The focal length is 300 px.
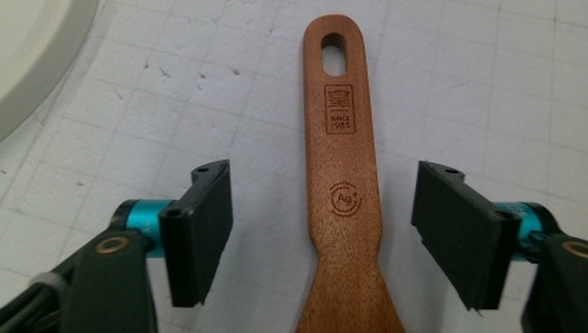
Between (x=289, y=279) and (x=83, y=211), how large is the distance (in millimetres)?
81

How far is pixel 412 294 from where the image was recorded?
10.4 centimetres

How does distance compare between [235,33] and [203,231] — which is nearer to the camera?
[203,231]

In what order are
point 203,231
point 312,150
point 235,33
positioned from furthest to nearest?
point 235,33
point 312,150
point 203,231

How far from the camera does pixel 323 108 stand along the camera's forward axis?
11.3cm

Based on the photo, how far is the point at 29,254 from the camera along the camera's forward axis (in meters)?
0.109

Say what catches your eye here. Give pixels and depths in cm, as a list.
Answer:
- wooden spatula (341,201): 10.3 cm

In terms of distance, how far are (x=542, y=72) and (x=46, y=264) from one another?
209 millimetres

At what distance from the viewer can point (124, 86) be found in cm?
12.7

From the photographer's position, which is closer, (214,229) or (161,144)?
(214,229)

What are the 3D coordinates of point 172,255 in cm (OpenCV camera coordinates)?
(-2.6, 1.9, 6.4)

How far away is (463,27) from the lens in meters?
0.132

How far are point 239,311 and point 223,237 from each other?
0.036 m

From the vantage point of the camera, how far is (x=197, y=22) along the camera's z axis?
13.4 centimetres

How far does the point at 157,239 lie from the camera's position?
70mm

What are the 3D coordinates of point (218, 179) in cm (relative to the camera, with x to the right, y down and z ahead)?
(-2.0, 0.4, 8.1)

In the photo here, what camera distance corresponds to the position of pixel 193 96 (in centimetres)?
12.5

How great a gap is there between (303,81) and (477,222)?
0.085m
